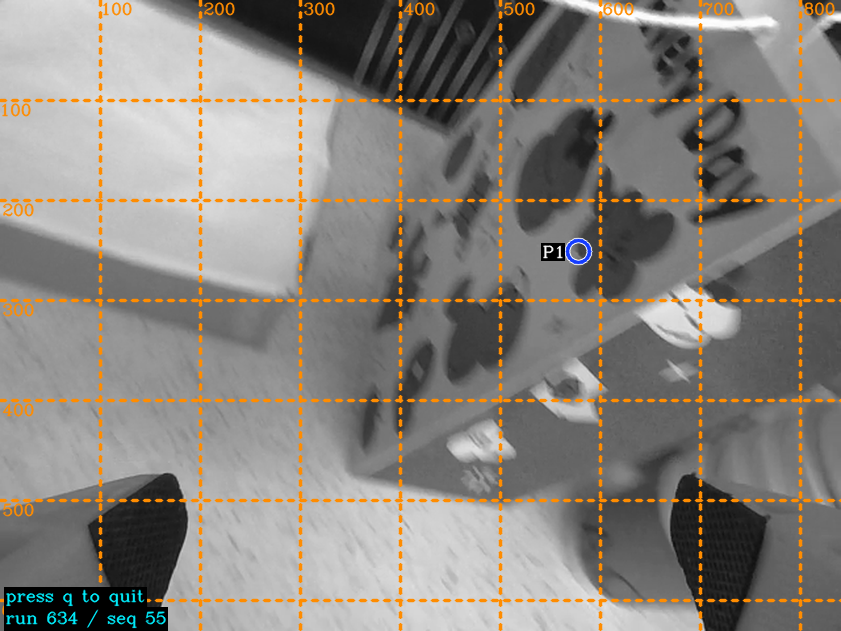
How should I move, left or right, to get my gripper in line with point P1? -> right
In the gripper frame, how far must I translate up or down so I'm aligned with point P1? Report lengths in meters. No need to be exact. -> 0.01 metres up
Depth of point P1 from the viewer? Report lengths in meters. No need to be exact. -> 0.18 metres
